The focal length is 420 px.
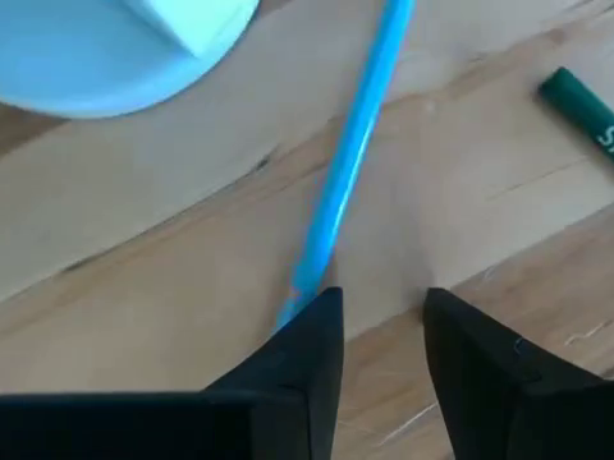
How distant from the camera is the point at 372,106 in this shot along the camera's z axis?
0.111 m

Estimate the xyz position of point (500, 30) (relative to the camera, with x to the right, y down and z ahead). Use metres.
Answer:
(0.053, -0.055, 0.108)

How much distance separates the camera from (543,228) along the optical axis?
0.353 ft

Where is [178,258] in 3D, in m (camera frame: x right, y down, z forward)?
(-0.035, 0.008, 0.118)

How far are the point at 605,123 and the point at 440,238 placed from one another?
54 millimetres

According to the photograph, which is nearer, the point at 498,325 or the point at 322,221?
the point at 498,325

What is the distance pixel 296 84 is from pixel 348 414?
9.2 centimetres

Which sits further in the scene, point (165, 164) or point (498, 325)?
point (165, 164)

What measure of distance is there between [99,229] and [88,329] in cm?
2.8

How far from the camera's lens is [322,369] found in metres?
0.070

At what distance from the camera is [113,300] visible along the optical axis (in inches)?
4.72

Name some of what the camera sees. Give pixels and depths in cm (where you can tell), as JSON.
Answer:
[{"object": "blue pencil", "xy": [344, 179], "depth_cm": 11.2}, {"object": "fat white roll", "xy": [200, 18]}]

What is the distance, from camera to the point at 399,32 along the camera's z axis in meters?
0.111

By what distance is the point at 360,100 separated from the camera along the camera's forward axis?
0.112 metres

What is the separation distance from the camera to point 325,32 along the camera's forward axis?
0.113 meters

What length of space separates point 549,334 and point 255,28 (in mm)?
117

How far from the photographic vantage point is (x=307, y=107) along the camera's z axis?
11.4 centimetres
